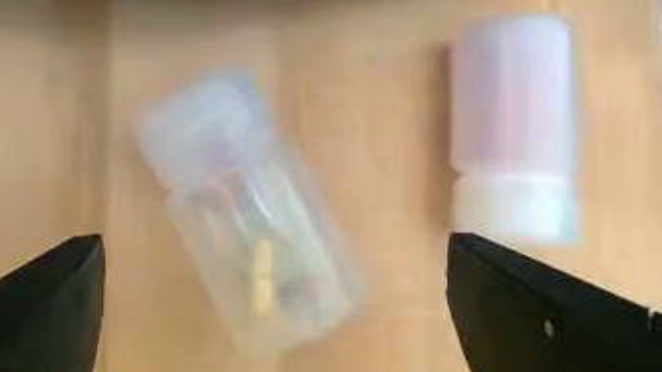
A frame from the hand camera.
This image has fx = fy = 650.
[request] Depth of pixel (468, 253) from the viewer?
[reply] 4.1 inches.
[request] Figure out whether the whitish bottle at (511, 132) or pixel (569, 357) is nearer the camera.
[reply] Pixel (569, 357).
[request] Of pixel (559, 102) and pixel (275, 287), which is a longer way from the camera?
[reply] Pixel (559, 102).
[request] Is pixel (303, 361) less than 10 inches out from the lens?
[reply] Yes.
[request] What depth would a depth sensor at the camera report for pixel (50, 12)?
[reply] 5.8 inches.
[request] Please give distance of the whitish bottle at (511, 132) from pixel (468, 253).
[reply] 3.0 inches.
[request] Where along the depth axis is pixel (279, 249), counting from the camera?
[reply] 5.6 inches.
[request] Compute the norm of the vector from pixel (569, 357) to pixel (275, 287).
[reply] 2.8 inches.
